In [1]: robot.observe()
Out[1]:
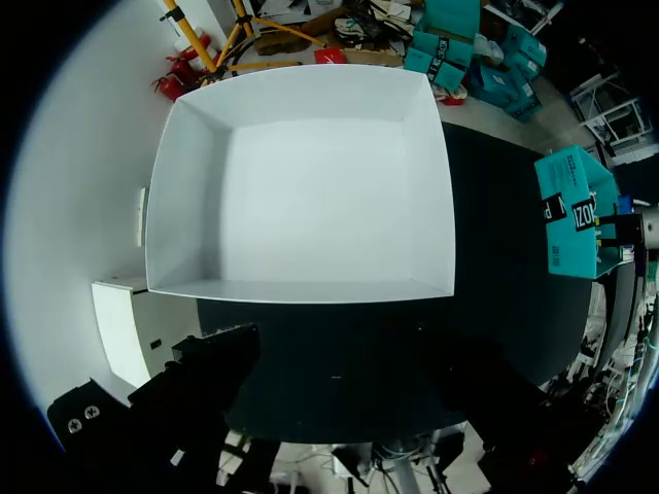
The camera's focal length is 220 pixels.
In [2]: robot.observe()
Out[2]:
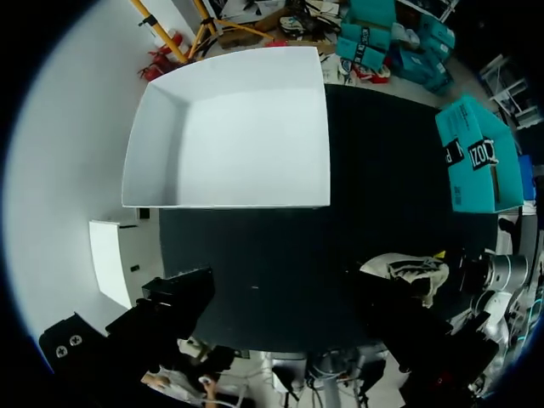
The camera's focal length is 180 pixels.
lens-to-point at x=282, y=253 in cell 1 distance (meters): 0.344
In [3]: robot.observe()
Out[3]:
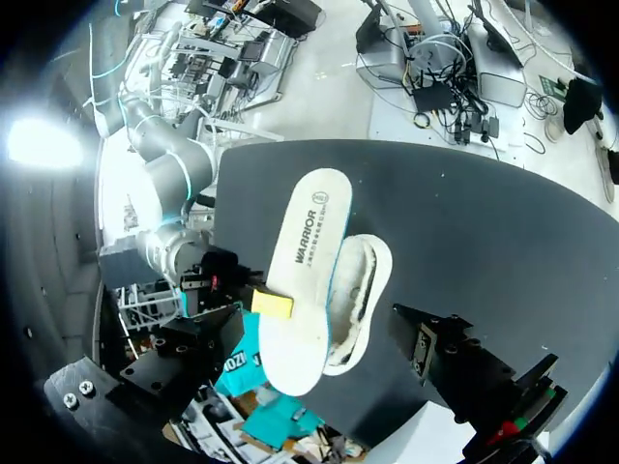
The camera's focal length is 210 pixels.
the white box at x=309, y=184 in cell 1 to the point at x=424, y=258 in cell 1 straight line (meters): 0.213
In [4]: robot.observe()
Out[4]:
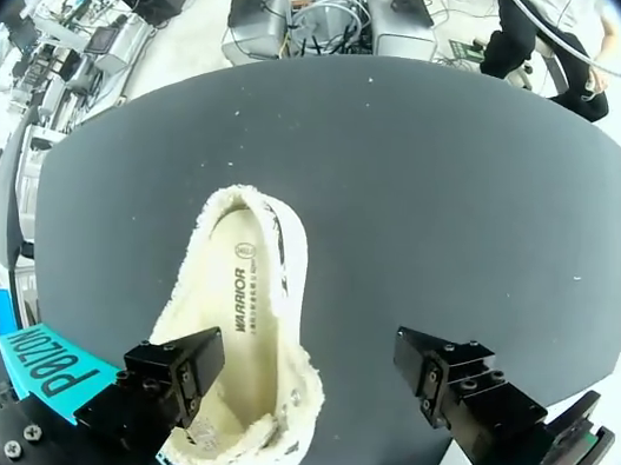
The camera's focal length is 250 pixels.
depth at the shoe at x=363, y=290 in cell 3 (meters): 0.246
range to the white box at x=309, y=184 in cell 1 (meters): 0.342
